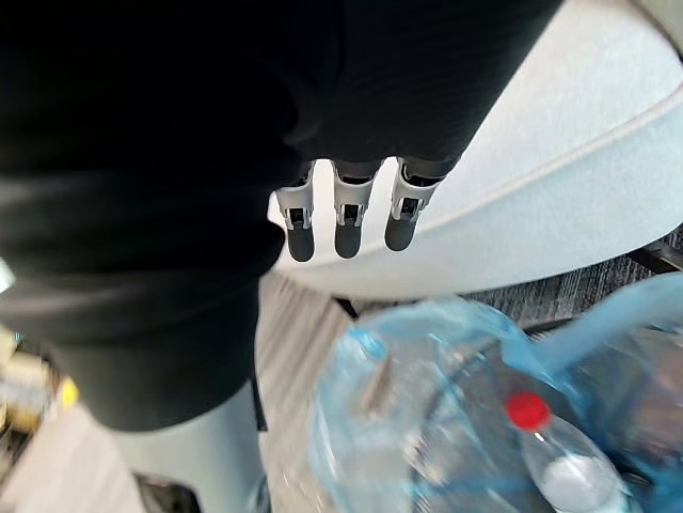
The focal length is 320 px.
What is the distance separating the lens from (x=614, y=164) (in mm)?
218

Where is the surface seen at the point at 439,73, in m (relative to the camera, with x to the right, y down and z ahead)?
(0.018, -0.034, 0.054)

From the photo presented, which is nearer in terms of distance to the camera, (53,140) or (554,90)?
(53,140)

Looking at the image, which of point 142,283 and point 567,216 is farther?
point 567,216

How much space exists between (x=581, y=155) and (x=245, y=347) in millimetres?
254

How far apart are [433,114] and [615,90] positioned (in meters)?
0.21

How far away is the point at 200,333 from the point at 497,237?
0.951 ft

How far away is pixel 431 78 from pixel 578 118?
20.9 cm

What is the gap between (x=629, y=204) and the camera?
24.6cm

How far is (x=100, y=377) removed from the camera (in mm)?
59

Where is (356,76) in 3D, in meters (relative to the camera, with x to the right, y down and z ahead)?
(0.004, -0.032, 0.052)

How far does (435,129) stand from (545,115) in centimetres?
18.8

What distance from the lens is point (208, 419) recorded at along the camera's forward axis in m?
0.07

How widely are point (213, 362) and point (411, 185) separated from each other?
0.10m

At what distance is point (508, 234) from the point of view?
28.4cm

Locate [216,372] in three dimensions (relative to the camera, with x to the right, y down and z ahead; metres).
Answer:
(-0.024, 0.021, 0.067)

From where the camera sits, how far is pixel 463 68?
5.5 cm

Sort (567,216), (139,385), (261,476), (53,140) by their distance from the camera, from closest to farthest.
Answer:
(53,140) → (139,385) → (261,476) → (567,216)

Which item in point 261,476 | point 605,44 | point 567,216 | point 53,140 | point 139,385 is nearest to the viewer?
point 53,140

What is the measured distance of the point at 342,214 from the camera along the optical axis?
155 millimetres

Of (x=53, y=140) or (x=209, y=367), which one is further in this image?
(x=209, y=367)

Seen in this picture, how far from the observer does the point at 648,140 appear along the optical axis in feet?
0.68

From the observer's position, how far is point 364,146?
0.07 metres
